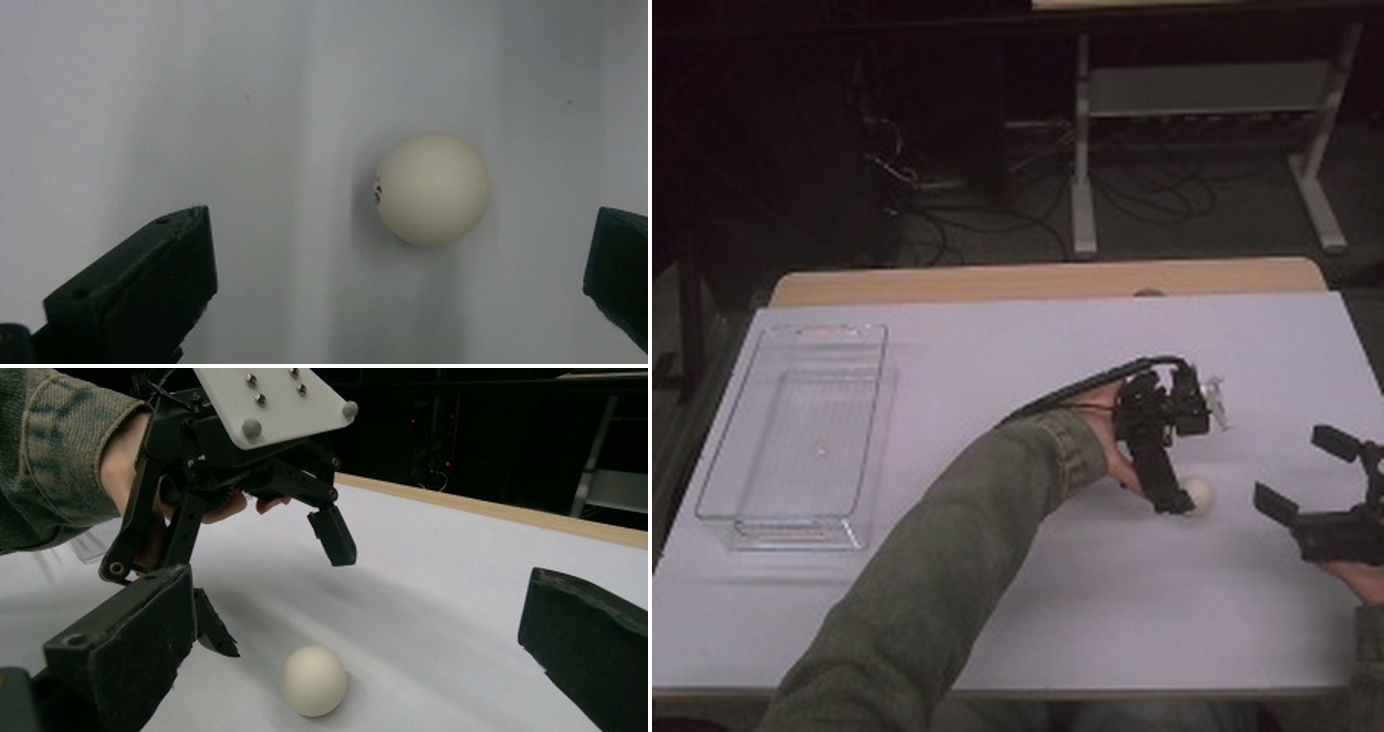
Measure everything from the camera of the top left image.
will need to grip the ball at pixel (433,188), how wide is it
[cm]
About 3.8 centimeters.
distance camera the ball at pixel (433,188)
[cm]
About 11.9 centimeters.
